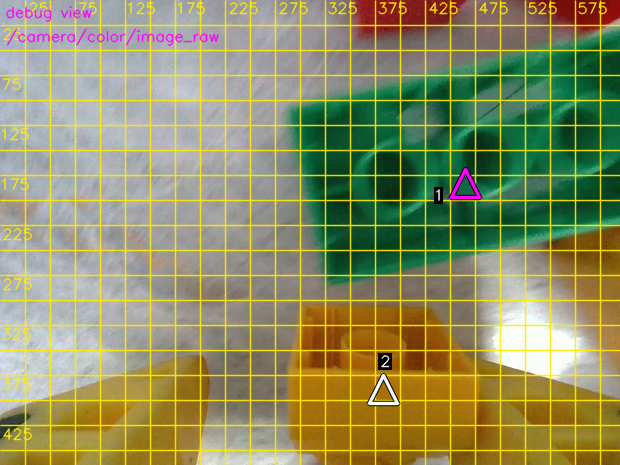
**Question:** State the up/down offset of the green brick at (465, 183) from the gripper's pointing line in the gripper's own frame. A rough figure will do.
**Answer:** 5 centimeters up

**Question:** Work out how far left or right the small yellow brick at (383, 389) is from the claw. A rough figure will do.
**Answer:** 1 centimeter to the right

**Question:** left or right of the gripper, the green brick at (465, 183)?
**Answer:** right

